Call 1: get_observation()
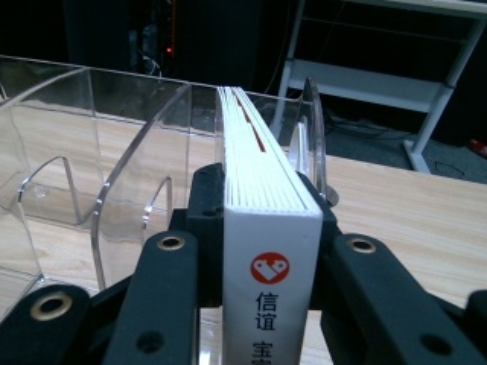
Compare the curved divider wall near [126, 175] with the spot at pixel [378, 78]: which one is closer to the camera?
curved divider wall near [126, 175]
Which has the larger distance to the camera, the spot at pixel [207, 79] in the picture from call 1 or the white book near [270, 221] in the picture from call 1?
spot at pixel [207, 79] in the picture from call 1
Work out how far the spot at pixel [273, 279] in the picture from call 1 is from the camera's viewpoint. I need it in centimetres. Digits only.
7.3
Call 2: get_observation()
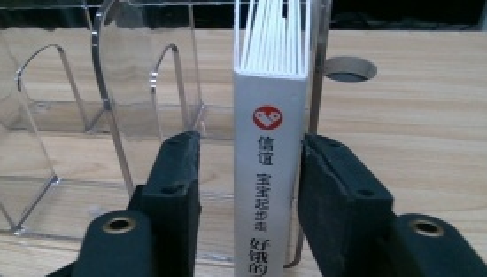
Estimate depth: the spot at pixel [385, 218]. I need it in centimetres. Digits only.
7.5
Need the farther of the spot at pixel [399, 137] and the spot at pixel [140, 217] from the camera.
spot at pixel [399, 137]
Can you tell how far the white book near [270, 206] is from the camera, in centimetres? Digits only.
9.2
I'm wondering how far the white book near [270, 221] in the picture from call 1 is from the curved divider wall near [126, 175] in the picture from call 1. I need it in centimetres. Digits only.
9.3
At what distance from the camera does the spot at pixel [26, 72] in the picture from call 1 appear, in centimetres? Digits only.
24.0
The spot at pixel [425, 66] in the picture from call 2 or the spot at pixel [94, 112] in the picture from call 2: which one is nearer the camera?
spot at pixel [94, 112] in the picture from call 2
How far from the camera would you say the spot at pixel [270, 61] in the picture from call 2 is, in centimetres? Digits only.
7.6
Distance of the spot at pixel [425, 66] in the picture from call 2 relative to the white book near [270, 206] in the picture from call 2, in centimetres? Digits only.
31.1
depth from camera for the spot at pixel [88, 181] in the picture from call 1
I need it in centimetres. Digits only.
25.8
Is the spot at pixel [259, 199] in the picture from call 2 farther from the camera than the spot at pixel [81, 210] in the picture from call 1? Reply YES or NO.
NO
